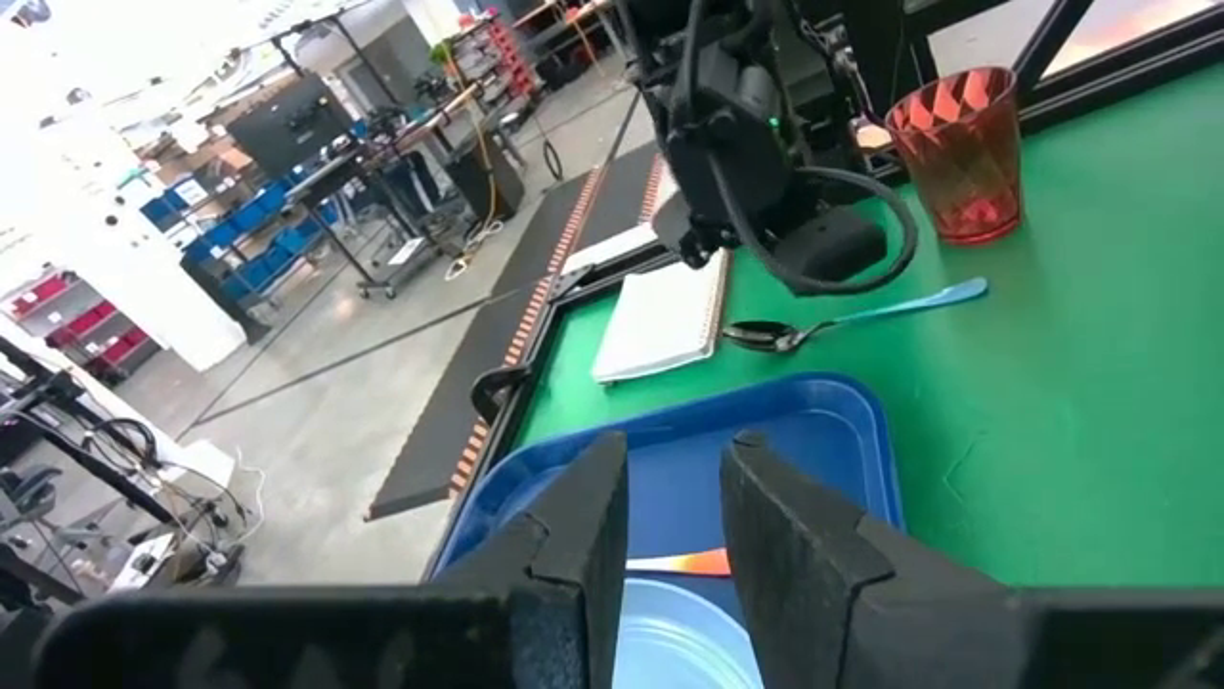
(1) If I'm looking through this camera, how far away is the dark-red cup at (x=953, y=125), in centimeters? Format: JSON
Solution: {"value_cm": 46}
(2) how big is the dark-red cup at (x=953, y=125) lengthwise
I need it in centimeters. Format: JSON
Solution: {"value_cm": 14}
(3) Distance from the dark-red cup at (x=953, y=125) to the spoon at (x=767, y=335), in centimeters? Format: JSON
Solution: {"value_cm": 22}
